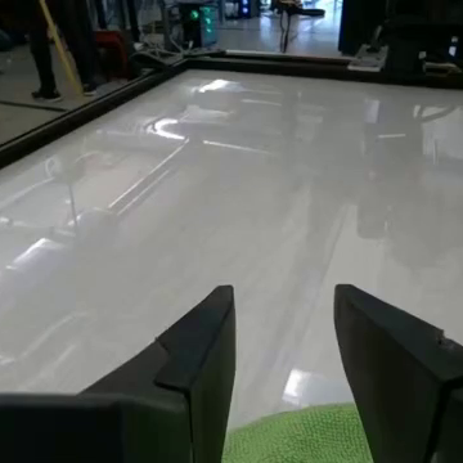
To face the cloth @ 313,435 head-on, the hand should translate 19 mm right and 85 mm down.
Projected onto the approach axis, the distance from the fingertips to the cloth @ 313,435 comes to 41 mm.
